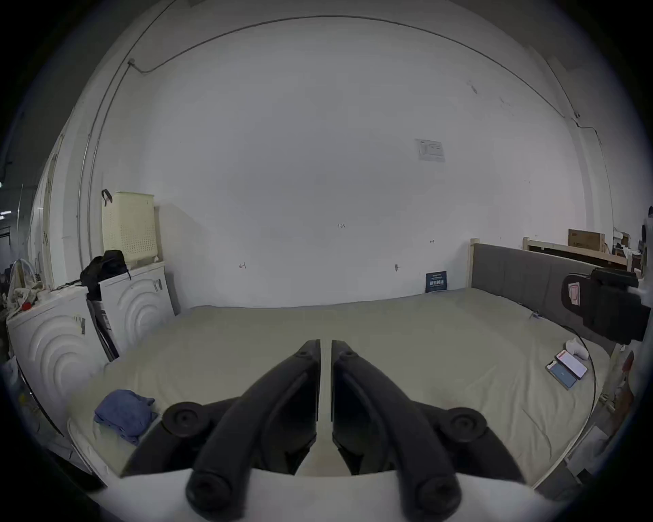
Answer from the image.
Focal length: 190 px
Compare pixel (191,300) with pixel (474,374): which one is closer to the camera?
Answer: pixel (474,374)
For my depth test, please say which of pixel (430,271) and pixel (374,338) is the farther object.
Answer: pixel (430,271)
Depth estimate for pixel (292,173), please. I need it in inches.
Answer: around 42.0 inches
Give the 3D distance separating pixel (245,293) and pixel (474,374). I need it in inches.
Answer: around 49.2 inches
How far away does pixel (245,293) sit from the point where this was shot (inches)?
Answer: around 46.2 inches
